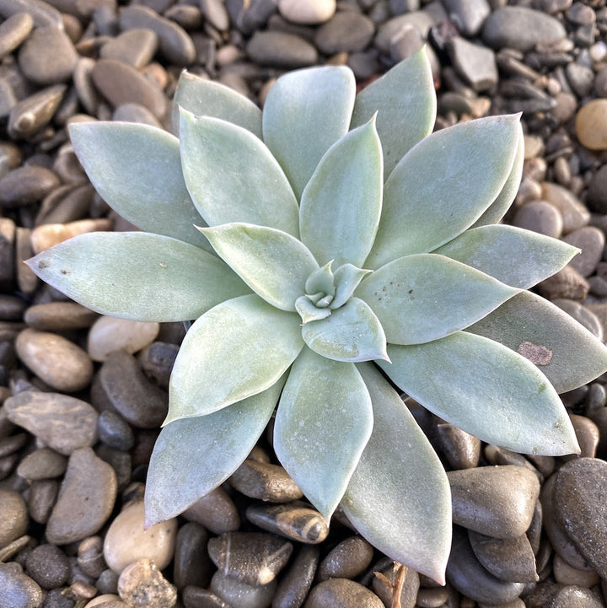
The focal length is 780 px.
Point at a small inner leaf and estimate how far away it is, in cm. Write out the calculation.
Pixel: (347, 334)
Opposite edges: (302, 333), (384, 335)
Apparent span = √((384 − 302)² + (335 − 333)²) = 82 px
True span ≈ 2.0 cm
Distance = focal length × true span ÷ apparent span = 780 × 2.0 ÷ 82 = 19.0 cm
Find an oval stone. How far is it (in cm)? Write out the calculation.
Pixel: (55, 360)
Opposite edges: (17, 336), (89, 382)
Apparent span = √((89 − 17)² + (382 − 336)²) = 85 px
True span ≈ 2.6 cm
Distance = focal length × true span ÷ apparent span = 780 × 2.6 ÷ 85 = 23.9 cm
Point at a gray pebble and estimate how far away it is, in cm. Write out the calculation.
Pixel: (83, 498)
Opposite edges: (64, 544), (99, 458)
Apparent span = √((99 − 64)² + (544 − 458)²) = 93 px
True span ≈ 2.5 cm
Distance = focal length × true span ÷ apparent span = 780 × 2.5 ÷ 93 = 21.0 cm
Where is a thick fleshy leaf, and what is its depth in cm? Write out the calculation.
Pixel: (137, 276)
Opposite edges: (28, 262), (249, 289)
Apparent span = √((249 − 28)² + (289 − 262)²) = 223 px
True span ≈ 5.5 cm
Distance = focal length × true span ÷ apparent span = 780 × 5.5 ÷ 223 = 19.2 cm
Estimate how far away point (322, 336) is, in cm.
19.4
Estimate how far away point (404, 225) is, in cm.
20.7
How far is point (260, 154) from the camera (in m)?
0.204
